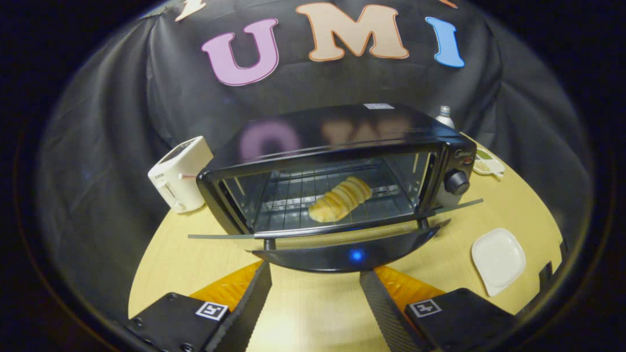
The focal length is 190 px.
From the camera, how far is the black toaster oven at pixel (344,143)? Measure in metres. Format: JSON -> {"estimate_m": 0.192}
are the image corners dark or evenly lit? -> dark, heavy fisheye vignetting
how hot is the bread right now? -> can't tell from a photo
Work out how far the pale wooden table at pixel (304,321) is from the camera's viewpoint. Measure in metres. Format: JSON -> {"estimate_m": 0.183}
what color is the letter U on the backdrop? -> pinkish purple
Relative to the camera, is the spot at pixel (388,90) nearer than the spot at pixel (284,323)? Format: JSON -> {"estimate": false}
